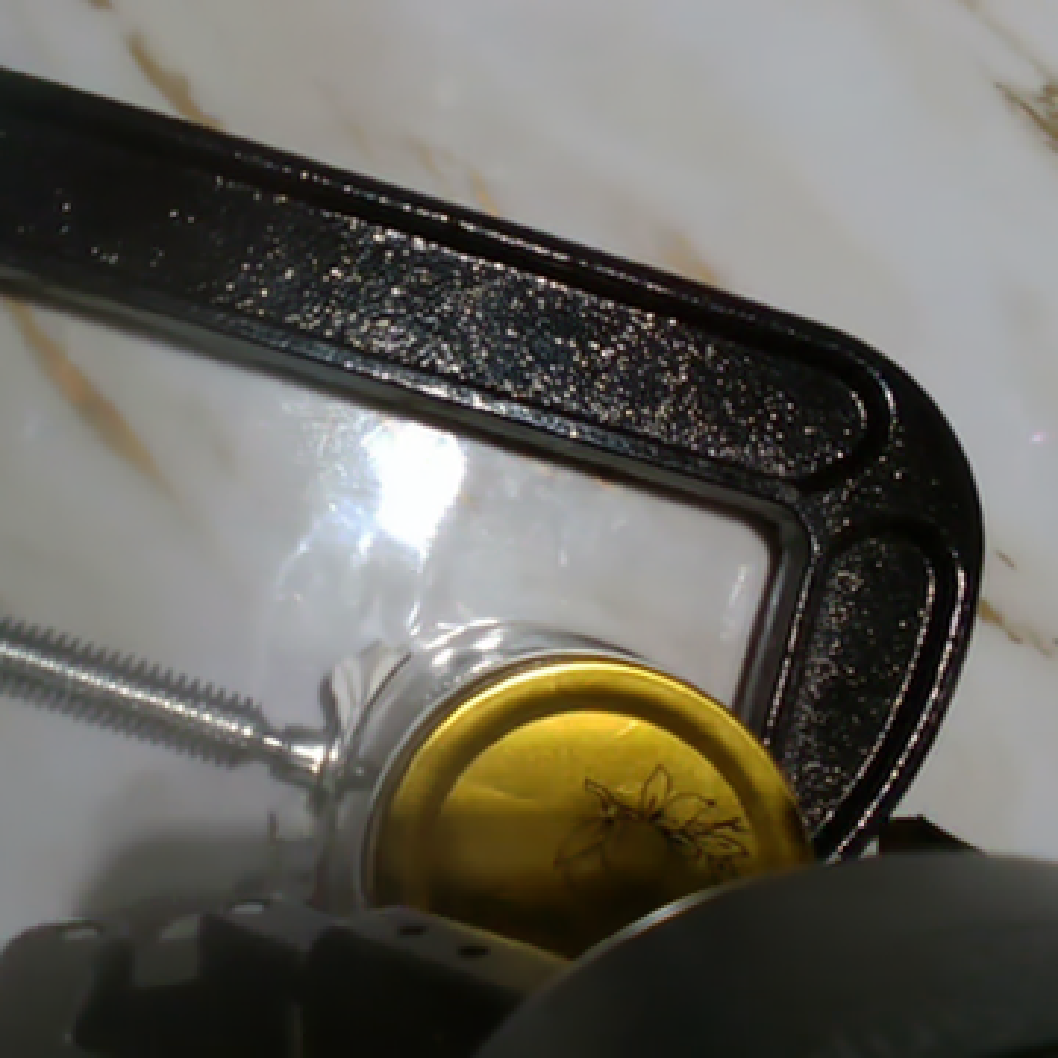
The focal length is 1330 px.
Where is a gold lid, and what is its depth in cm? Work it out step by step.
Position in the image: (589, 797)
Opposite edges: (368, 882), (747, 729)
Span in pixels = √((747 − 368)² + (882 − 729)²) = 409 px
True span ≈ 6.7 cm
Distance from the camera = focal length × true span ÷ span in pixels = 1330 × 6.7 ÷ 409 = 21.8 cm
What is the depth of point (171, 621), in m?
0.302
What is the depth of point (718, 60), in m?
0.320
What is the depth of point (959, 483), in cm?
30.0
